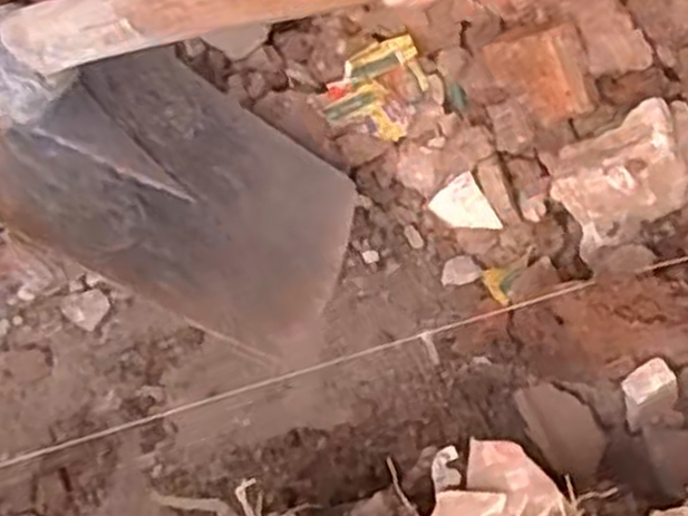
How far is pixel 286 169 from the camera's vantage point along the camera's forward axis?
66.9cm

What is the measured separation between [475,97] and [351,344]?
0.777 ft

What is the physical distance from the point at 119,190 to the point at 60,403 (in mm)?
297

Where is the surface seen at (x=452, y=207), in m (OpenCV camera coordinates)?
(0.096, -0.044, 0.764)

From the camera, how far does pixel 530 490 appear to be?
498 millimetres

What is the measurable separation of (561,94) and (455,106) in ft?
0.382

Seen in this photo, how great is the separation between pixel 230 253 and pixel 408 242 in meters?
0.214

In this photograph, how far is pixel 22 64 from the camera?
0.539 metres

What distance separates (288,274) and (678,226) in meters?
0.324

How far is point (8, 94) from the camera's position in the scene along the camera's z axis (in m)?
0.552

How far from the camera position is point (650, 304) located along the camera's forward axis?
0.581 m

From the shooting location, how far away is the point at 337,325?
78.5 cm

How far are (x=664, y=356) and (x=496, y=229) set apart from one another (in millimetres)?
212

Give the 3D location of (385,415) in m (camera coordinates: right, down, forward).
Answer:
(0.039, 0.128, 0.764)

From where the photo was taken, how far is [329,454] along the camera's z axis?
2.474 feet

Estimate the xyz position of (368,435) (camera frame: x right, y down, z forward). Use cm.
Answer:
(2.5, 14.1, 75.1)

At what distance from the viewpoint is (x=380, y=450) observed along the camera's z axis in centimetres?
74.2

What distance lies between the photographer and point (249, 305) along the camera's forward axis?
0.614 m
